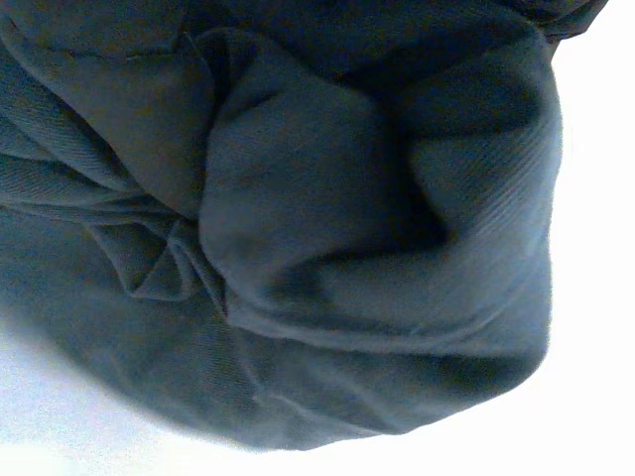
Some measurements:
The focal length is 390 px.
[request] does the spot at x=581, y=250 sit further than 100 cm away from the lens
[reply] no
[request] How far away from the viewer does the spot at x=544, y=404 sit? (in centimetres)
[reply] 48.9 cm
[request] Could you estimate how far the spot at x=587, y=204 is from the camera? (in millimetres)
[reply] 523 mm
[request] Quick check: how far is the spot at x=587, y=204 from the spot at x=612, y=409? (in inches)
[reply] 10.1 in
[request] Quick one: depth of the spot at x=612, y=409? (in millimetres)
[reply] 468 mm
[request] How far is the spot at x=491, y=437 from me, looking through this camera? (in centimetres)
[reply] 49.6 cm
